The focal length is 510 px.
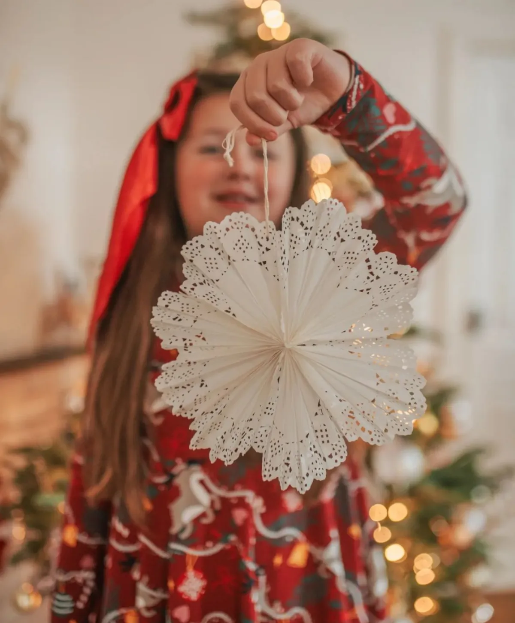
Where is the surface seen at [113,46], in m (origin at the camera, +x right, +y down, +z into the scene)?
(-0.43, -0.79, 1.51)

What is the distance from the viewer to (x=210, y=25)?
1.01m

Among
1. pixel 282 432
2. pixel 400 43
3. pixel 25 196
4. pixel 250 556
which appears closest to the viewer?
pixel 282 432

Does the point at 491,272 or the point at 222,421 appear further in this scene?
the point at 491,272

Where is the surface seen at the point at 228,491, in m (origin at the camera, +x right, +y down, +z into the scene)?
(-0.03, 0.20, 0.56)

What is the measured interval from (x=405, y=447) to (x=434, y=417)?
0.12 meters

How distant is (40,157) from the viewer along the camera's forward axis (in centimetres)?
142

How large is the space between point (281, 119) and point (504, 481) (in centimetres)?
125

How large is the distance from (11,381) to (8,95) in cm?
75

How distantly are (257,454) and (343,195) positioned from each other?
1.70 feet

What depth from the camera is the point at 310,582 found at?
59cm

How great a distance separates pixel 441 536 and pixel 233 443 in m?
0.85

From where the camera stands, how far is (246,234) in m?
0.36

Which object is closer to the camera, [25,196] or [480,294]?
[25,196]

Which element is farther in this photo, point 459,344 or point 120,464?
point 459,344

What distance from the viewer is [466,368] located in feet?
5.98

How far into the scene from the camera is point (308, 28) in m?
0.92

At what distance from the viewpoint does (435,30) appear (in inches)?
65.5

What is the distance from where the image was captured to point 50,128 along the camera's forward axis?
145cm

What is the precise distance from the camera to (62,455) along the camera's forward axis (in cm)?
105

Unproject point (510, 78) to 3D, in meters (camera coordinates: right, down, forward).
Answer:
(0.85, -0.78, 1.71)

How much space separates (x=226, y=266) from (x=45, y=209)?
1259 mm

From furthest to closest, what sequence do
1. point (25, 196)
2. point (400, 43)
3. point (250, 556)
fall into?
point (400, 43) → point (25, 196) → point (250, 556)
